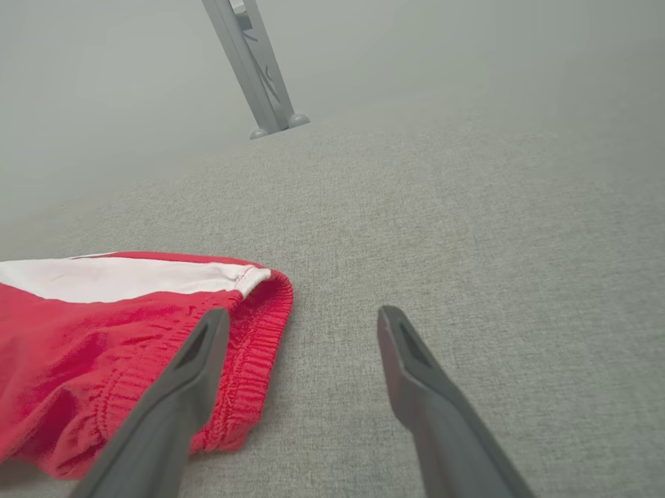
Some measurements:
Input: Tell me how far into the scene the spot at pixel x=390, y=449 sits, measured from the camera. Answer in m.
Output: approx. 0.137 m
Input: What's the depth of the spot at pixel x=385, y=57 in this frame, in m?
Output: approx. 0.599 m
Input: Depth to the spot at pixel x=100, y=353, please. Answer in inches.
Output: approx. 6.7 in
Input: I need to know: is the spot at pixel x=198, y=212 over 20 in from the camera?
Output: nope
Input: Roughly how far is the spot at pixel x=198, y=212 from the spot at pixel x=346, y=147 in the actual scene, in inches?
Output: approx. 5.1 in
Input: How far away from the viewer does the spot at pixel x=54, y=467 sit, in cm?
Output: approx. 14.1 cm
